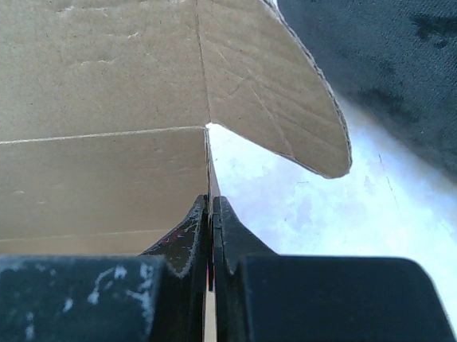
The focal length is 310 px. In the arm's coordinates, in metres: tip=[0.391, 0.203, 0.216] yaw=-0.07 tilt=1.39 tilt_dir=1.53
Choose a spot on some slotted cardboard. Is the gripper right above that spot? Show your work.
Slotted cardboard: pixel (98, 74)
Spot straight below the gripper: (230, 279)
Offset right in the picture ~ -0.035 m
Offset up in the picture ~ 0.030 m
Picture right, in the arm's axes = (cos(yaw), sin(yaw)) = (cos(-0.07), sin(-0.07)) = (0.998, -0.070)
Picture up, in the arm's axes = (-sin(yaw), cos(yaw)) = (0.070, 0.998)
Move = offset right * picture right + offset up * picture up = -0.035 * (0.998, -0.070) + 0.030 * (0.070, 0.998) = (-0.033, 0.032) m
Goal = tip + move = (0.391, 0.203) + (-0.033, 0.032) = (0.358, 0.235) m
Length of the move = sqrt((-0.033)**2 + 0.032**2) = 0.046 m
Lined up (within 0.02 m)? 0.046 >= 0.02, so no
